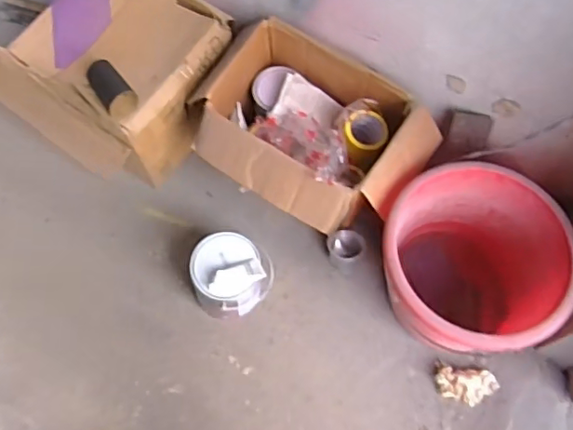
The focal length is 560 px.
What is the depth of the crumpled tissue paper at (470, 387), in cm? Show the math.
Endpoints: (433, 377), (500, 387)
True size ≈ 15.1 cm
Size in the image = √((500 − 433)² + (387 − 377)²) = 68 px
Depth = focal length × true size ÷ size in the image = 560 × 15.1 ÷ 68 = 124.4 cm
